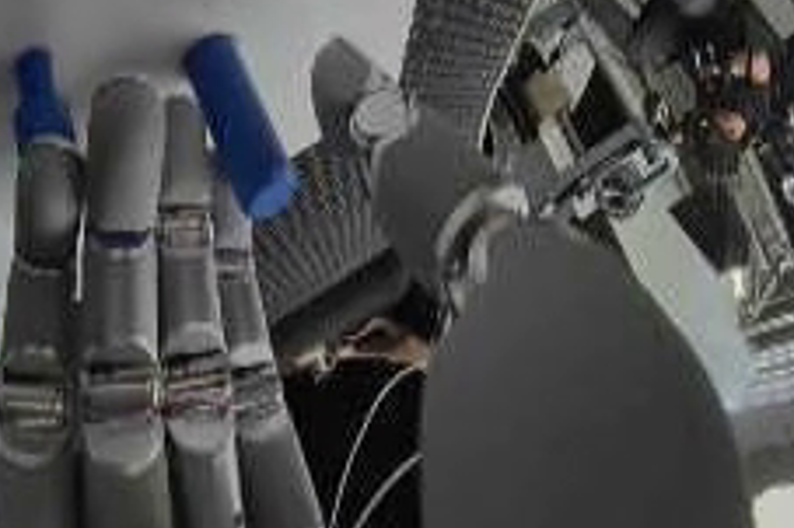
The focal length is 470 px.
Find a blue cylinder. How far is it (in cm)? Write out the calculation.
Position in the image: (257, 169)
Opposite edges: (200, 40), (278, 212)
Apparent span = √((278 - 200)² + (212 - 40)²) = 189 px
Physical span ≈ 4.6 cm
Depth = focal length · physical span / apparent span = 470 · 4.6 / 189 = 11.4 cm
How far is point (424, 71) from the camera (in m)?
0.244
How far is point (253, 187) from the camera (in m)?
0.110
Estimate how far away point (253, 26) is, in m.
0.135
